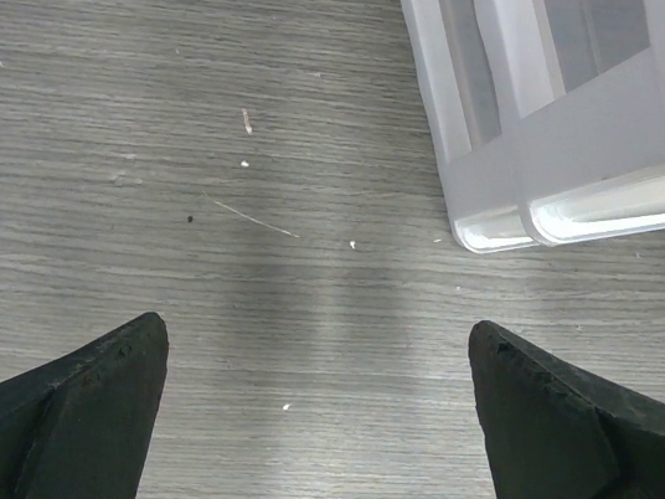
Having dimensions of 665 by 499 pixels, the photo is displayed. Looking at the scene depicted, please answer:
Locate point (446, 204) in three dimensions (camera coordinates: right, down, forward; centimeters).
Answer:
(4.8, -1.9, 22.9)

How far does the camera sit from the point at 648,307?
0.239 m

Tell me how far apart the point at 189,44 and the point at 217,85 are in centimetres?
2.0

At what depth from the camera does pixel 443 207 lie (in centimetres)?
23.0

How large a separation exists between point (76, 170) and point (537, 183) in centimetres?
17.3

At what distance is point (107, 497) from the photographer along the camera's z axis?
0.106m

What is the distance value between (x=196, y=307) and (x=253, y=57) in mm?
106

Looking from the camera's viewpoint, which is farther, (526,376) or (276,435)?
(276,435)

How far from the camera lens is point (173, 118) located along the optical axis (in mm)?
219

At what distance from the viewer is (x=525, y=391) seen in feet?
0.352

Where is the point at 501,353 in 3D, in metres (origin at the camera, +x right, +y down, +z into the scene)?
(0.038, 0.023, 0.121)

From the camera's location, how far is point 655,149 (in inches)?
4.23

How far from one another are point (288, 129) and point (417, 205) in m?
0.063

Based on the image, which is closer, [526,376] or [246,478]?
[526,376]

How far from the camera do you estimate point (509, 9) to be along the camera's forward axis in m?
0.146

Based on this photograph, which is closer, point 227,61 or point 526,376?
point 526,376

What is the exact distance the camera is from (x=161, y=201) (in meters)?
0.217

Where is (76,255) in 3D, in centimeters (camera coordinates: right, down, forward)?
(-10.3, 0.2, 21.3)

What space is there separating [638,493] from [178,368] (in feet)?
0.590

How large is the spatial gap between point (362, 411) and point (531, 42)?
15.1cm

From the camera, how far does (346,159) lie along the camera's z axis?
226mm
